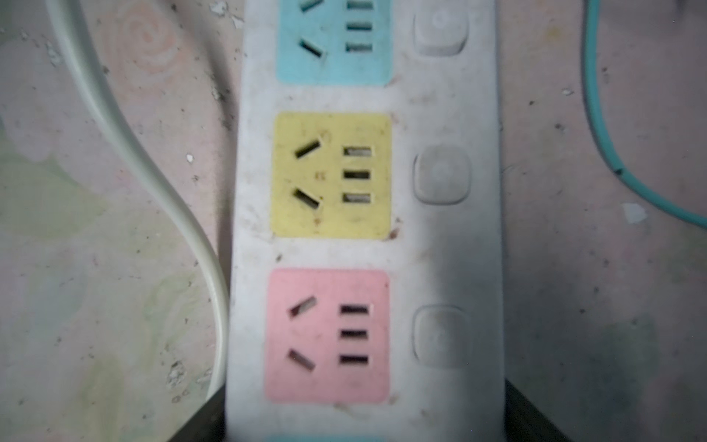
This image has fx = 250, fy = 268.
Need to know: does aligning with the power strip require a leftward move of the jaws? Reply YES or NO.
YES

